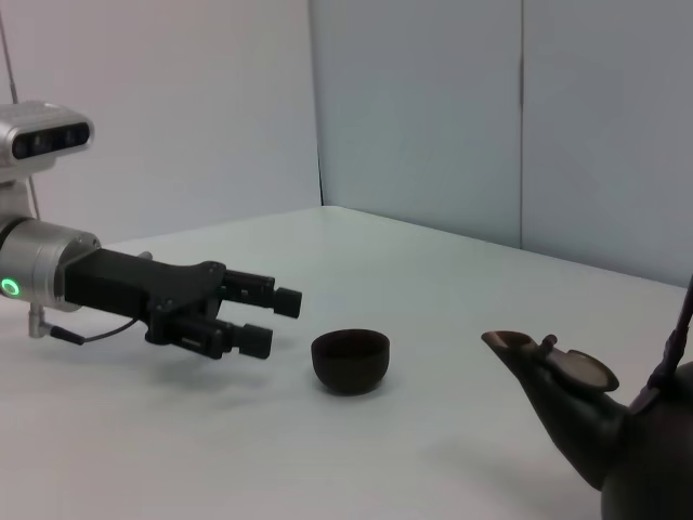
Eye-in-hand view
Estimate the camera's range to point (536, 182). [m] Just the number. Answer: 0.688
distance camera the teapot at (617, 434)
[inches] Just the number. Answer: 9.6
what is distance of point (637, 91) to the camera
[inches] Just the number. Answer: 22.6
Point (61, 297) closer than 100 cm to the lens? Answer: yes
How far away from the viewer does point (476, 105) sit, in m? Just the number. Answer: 0.724
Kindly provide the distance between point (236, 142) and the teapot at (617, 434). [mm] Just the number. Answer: 740
